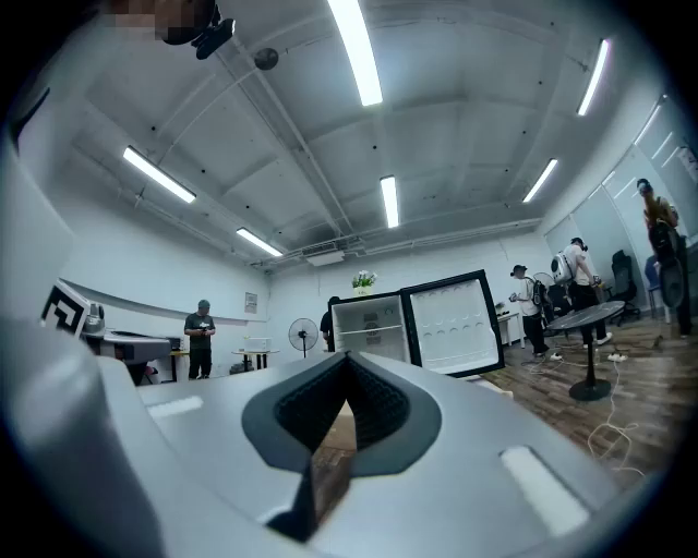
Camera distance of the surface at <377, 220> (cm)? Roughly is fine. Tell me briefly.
About 411 cm from the camera.
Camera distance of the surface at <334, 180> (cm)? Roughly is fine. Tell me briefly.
About 280 cm from the camera.
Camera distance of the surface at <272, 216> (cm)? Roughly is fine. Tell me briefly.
About 329 cm from the camera.
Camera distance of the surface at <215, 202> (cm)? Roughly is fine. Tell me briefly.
About 229 cm from the camera.
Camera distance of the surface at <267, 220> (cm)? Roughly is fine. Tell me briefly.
About 339 cm from the camera.
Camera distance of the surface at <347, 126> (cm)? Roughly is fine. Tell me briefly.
About 185 cm from the camera.
